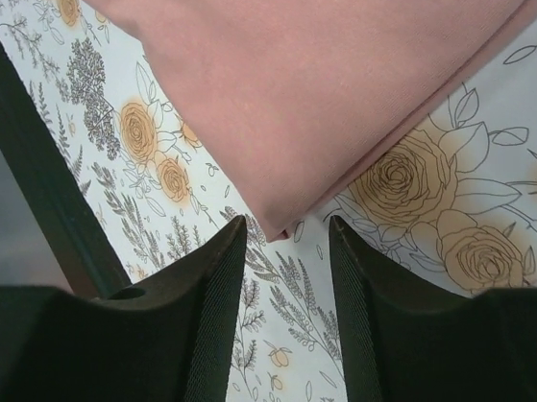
Prompt: How far must the end effector move forward until its tips are level with the pink cloth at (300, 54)? Measure in mm. Number only.
Response: 42

